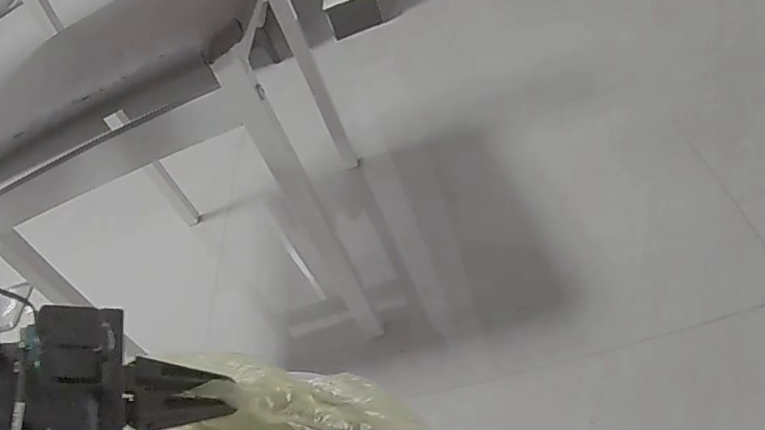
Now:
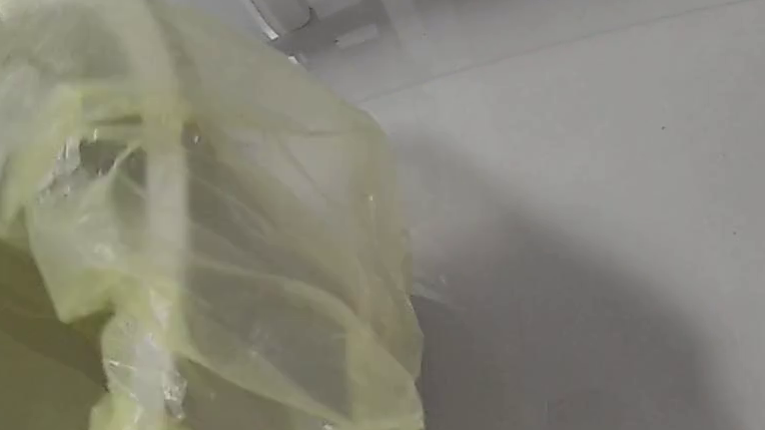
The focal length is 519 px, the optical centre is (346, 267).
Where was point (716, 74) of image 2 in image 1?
[630, 386]
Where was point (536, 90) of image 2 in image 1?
[526, 396]
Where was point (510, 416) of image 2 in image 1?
out of view
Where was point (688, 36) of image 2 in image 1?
[616, 362]
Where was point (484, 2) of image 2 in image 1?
[498, 335]
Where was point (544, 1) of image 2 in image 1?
[533, 337]
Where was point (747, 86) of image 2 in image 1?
[648, 392]
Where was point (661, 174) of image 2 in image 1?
out of view
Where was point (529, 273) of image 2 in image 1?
out of view
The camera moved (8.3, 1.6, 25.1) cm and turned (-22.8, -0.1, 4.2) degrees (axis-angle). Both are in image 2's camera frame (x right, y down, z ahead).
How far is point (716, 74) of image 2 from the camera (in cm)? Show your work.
Match in image 1: (630, 386)
Lens distortion: too large to triangulate
Estimated depth ≈ 26.7 cm
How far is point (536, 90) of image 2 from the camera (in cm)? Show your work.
Match in image 1: (526, 396)
Lens distortion: too large to triangulate
Estimated depth ≈ 31.2 cm
